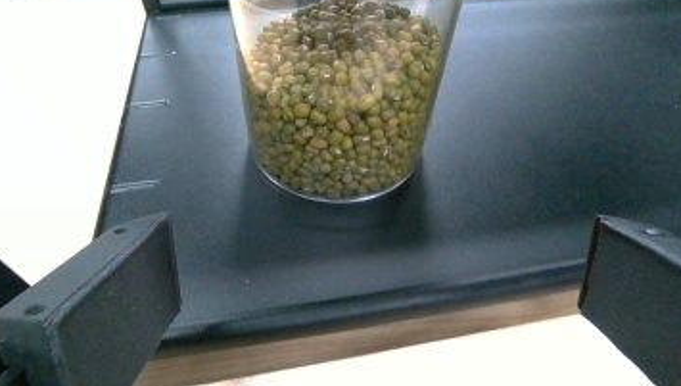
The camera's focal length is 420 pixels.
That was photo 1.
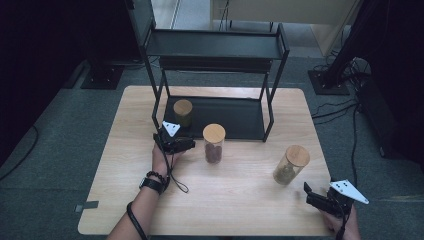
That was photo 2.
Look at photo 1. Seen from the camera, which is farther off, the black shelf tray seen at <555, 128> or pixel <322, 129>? It's the black shelf tray seen at <555, 128>.
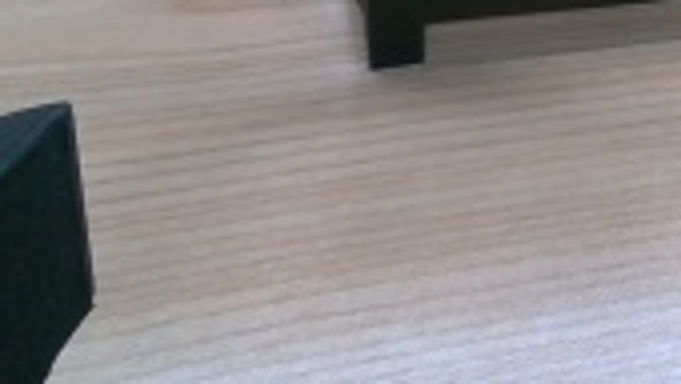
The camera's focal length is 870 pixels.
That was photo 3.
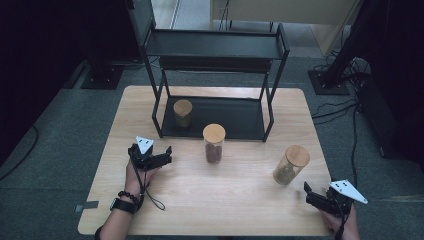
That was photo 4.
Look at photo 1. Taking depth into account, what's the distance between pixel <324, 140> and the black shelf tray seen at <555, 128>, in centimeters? Somewhere around 10 centimetres.
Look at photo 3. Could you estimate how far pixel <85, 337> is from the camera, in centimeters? That's 13 centimetres.
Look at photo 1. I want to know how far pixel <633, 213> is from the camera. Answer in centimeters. 14 centimetres.
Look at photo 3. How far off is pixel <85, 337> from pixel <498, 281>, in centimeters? ~6 centimetres
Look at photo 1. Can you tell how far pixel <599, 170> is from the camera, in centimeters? Roughly 15 centimetres from the viewpoint.
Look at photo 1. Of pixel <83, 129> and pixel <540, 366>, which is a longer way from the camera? Pixel <83, 129> lies farther out.
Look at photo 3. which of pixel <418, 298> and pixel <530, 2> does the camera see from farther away Pixel <530, 2> is more distant.
